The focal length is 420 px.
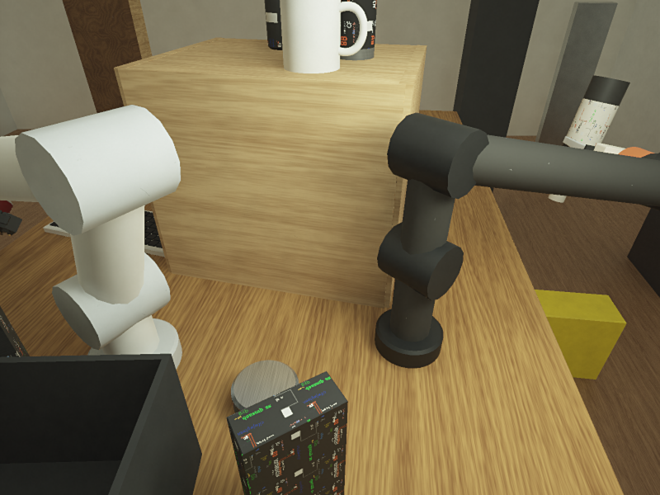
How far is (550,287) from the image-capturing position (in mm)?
1891

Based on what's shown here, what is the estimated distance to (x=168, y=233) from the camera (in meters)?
0.72

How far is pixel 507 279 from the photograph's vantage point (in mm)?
755

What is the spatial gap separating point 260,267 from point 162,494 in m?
0.39

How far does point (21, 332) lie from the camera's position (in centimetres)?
64.5

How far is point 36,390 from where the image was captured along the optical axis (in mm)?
402

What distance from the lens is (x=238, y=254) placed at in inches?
27.66

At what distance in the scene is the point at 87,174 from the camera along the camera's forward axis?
32.9 cm

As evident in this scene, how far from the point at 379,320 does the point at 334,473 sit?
10.24 inches

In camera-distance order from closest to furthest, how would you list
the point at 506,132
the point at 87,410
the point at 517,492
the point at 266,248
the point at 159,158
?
the point at 159,158
the point at 87,410
the point at 517,492
the point at 266,248
the point at 506,132

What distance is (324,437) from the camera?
347mm

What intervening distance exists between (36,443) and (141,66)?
489 millimetres

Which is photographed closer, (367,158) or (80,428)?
(80,428)

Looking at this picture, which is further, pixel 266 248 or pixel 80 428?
pixel 266 248

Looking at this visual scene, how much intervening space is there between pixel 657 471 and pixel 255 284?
1312mm

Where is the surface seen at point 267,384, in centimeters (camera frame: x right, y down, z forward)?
(-7.8, 17.1, 52.3)

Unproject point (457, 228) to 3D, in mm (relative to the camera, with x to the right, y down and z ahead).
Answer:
(277, -42, 903)
